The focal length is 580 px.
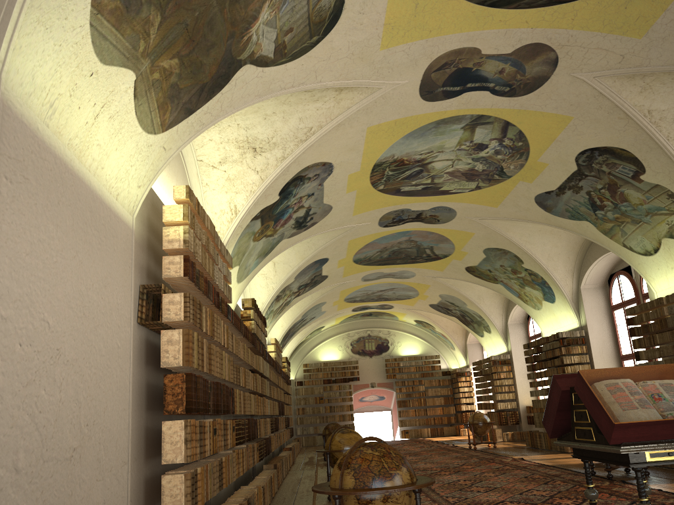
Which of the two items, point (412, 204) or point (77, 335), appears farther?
point (412, 204)

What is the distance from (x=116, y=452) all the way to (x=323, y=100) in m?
6.73

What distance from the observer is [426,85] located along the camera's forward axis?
10.7 meters

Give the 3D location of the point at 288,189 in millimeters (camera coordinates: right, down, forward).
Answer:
(-1033, -1606, 12464)

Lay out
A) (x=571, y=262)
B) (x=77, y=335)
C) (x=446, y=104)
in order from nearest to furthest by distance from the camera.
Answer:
(x=77, y=335) → (x=446, y=104) → (x=571, y=262)

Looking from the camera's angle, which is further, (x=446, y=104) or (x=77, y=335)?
(x=446, y=104)

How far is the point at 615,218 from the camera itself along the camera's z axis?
14739 mm

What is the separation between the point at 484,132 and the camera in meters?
12.8

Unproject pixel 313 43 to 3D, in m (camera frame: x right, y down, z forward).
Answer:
(-0.33, -3.11, 8.23)

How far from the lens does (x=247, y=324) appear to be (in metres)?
15.2

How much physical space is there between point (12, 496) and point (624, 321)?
18645mm

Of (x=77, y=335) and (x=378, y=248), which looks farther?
(x=378, y=248)

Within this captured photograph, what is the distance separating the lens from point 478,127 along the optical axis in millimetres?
12637

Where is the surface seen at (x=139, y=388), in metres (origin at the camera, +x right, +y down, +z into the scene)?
(-2.45, 1.55, 7.22)

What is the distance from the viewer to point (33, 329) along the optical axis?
173 inches

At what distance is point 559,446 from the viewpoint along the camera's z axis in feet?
62.4

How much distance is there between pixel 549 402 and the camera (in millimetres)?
7050

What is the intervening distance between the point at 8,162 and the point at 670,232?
45.4ft

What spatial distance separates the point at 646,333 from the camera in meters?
14.4

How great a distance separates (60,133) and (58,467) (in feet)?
9.23

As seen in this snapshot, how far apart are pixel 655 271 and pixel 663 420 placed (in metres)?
10.7

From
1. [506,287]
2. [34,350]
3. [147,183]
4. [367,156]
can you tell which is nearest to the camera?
[34,350]

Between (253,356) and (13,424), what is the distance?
1045cm
